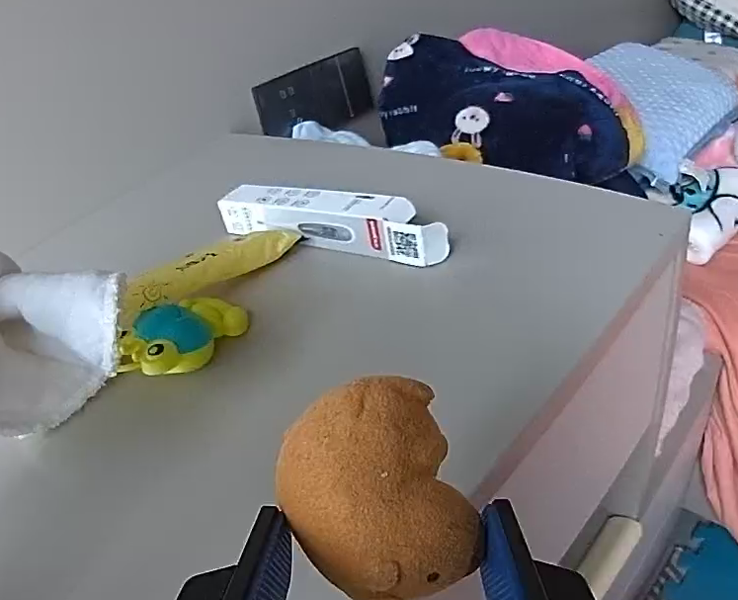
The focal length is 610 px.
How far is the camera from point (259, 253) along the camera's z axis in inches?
13.94

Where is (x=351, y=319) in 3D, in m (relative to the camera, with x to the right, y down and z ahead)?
(-0.009, 0.010, 0.311)

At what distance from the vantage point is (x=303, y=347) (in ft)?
0.980

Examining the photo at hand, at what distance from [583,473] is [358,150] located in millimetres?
326

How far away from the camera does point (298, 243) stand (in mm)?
388

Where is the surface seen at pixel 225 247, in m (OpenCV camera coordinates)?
(-0.083, -0.031, 0.344)

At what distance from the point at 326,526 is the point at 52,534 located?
0.191m

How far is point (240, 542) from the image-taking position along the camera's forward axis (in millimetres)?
209

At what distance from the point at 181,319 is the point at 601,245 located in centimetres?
22.8

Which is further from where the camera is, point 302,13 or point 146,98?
point 302,13

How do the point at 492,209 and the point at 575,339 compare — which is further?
the point at 492,209

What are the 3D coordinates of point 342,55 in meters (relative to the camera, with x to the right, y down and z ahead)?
(-0.035, -0.310, 0.726)

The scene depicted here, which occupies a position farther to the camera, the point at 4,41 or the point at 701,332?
the point at 701,332

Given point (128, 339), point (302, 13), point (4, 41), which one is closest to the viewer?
point (128, 339)

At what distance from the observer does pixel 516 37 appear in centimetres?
71.0

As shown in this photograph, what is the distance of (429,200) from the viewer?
40.6cm

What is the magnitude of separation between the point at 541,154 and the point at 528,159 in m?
0.015

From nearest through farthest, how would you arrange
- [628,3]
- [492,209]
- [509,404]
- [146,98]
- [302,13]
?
[509,404] → [492,209] → [146,98] → [302,13] → [628,3]

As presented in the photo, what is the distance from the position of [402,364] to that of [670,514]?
24.61 inches

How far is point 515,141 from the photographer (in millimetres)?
587

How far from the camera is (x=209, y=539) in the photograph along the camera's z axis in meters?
0.212

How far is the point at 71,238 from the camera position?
0.514 m

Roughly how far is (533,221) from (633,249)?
6.6 cm
